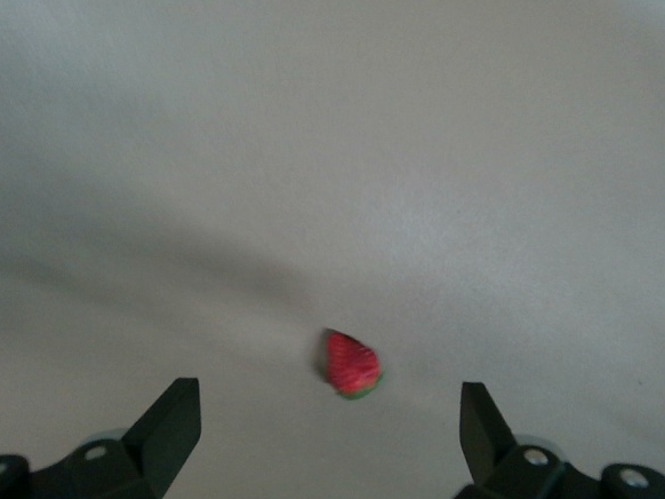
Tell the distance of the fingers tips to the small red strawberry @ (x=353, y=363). 10.0 cm
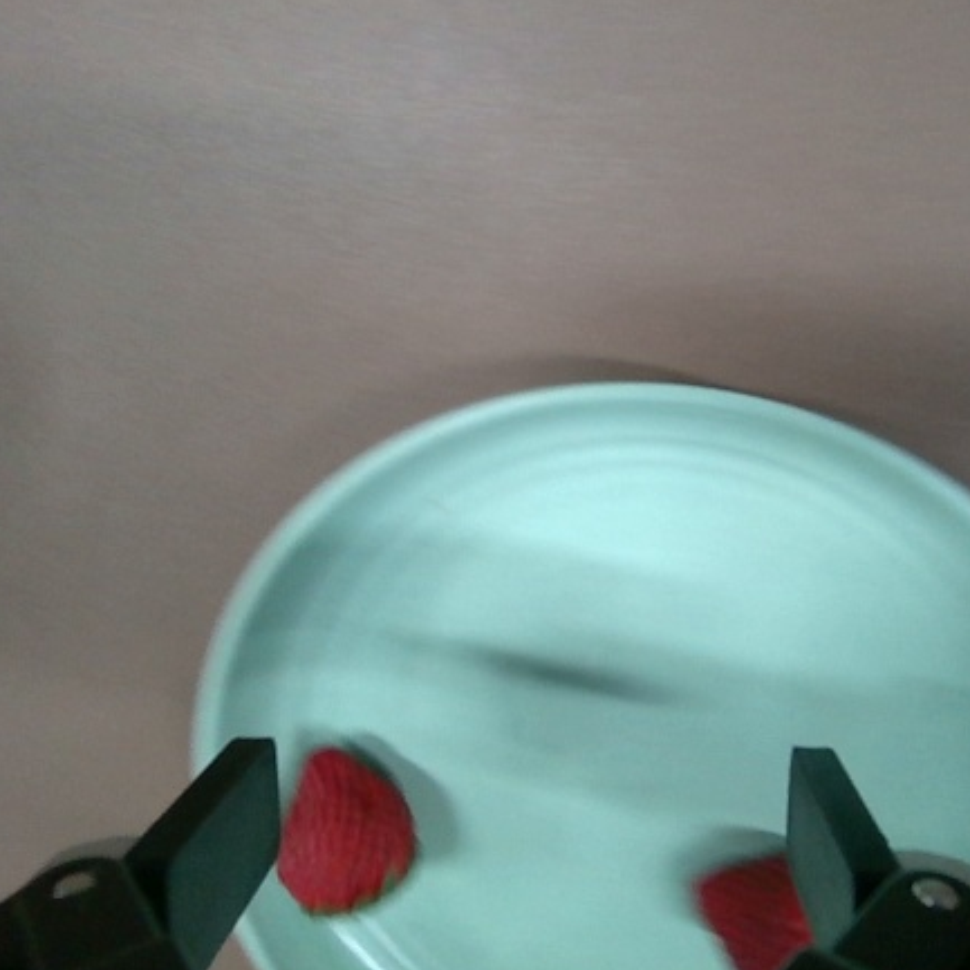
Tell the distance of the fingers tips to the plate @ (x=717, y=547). 6.2 cm
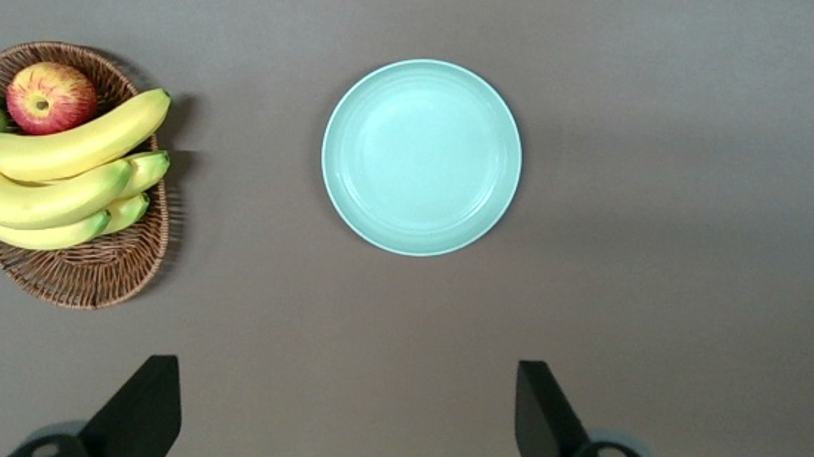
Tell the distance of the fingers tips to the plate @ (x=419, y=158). 43.7 cm
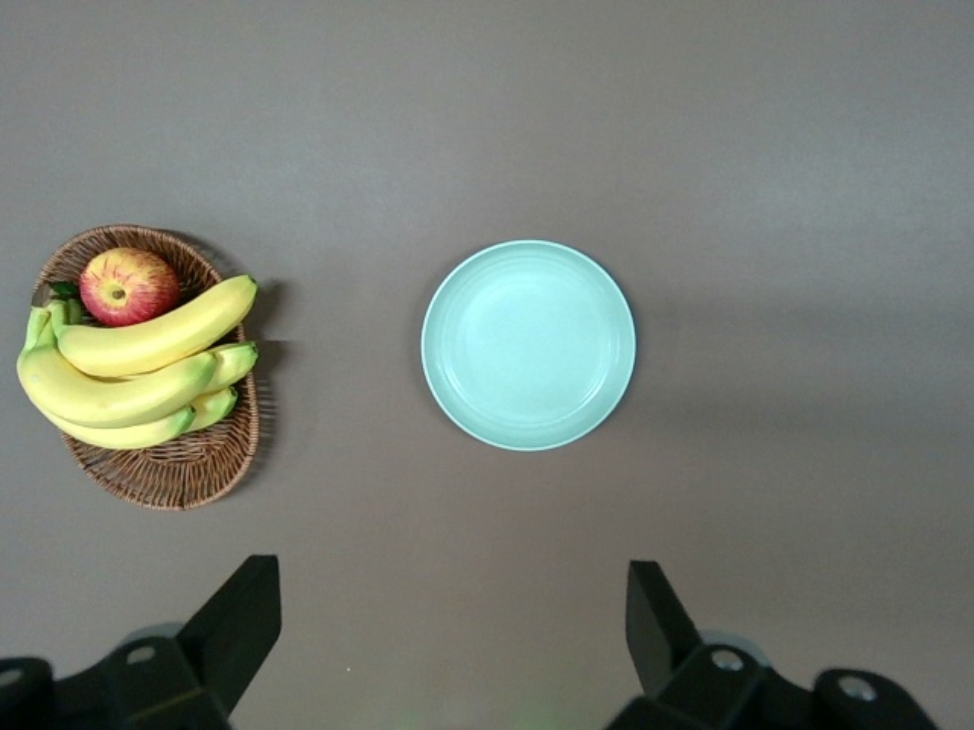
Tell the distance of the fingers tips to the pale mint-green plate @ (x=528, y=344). 41.7 cm
